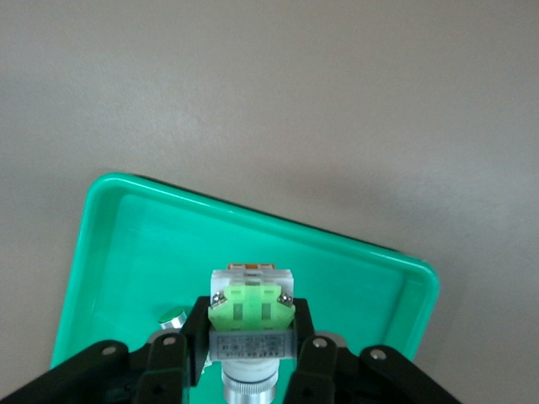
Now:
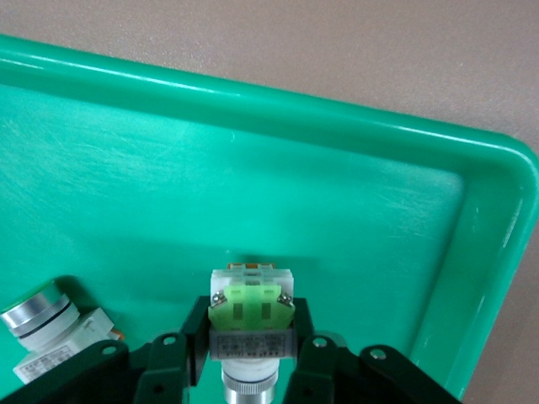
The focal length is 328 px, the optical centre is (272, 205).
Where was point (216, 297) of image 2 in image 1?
moved
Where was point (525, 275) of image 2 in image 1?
[439, 330]
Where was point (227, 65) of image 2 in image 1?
[293, 210]
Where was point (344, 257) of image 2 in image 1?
[341, 310]
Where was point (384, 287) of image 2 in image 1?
[361, 329]
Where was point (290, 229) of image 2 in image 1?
[314, 292]
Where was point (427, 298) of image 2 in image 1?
[385, 338]
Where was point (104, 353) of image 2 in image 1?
on the gripper
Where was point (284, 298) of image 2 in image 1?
moved
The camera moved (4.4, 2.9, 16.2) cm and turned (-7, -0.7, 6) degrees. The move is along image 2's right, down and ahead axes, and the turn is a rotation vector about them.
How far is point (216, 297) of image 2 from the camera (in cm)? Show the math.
Same point in image 1: it moved, so can't triangulate
Depth ~ 14.1 cm
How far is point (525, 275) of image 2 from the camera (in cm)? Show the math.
Same point in image 1: (439, 330)
Lens distortion: small
Corrected for the turn = (439, 330) rotated by (7, 0.7, -6) degrees = (448, 269)
Shift in x = 448 - 525 = -77 px
Pixels from centre = 448 - 272 = 176 px
Depth = (focal length * move right - pixels from centre * move ahead) / shift = (328 * 4.4 - 176 * 16.2) / (-77) = (1443.2 - 2851.2) / (-77) = -1408 / (-77) = 18.3 cm
